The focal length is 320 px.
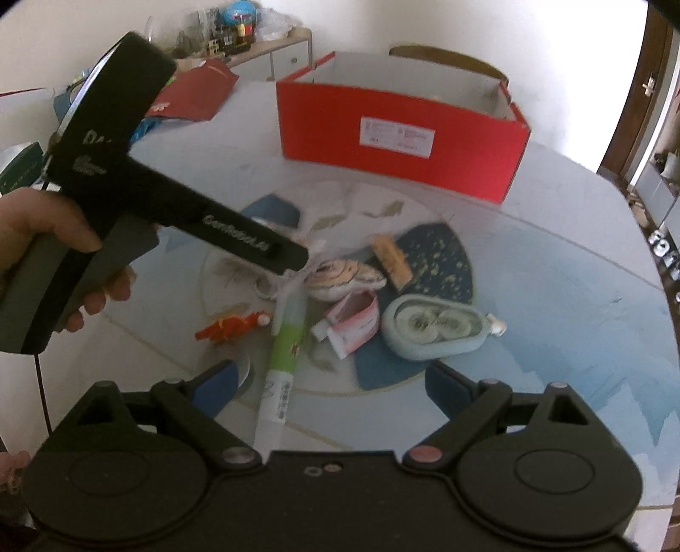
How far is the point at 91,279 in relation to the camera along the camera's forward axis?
0.135 meters

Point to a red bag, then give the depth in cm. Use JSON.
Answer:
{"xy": [196, 89], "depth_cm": 48.6}

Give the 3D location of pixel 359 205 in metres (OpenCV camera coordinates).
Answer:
(0.027, -0.087, 0.316)

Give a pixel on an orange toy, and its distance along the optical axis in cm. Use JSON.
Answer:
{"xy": [230, 327], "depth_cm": 20.7}

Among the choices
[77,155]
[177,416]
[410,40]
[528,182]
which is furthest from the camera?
[410,40]

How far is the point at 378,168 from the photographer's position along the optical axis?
34.4 centimetres

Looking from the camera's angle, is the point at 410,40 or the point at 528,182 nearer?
the point at 528,182

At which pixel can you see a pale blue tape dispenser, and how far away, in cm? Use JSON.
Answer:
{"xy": [434, 327], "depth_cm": 21.5}

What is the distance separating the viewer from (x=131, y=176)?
11.1cm

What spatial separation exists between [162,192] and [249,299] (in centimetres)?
13.8

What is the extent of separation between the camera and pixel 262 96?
535 millimetres

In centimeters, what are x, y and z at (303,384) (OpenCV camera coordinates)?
(-2.0, 6.3, 20.5)

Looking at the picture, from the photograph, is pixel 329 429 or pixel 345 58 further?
pixel 345 58

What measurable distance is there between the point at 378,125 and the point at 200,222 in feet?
0.795

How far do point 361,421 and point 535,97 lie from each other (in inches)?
49.00

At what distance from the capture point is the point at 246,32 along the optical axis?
0.865 meters

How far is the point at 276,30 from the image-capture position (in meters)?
0.882

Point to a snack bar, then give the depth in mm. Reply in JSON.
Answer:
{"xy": [391, 261], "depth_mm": 250}

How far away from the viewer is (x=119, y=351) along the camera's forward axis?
0.215m

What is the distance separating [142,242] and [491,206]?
339 millimetres

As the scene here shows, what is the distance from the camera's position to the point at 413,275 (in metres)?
0.261
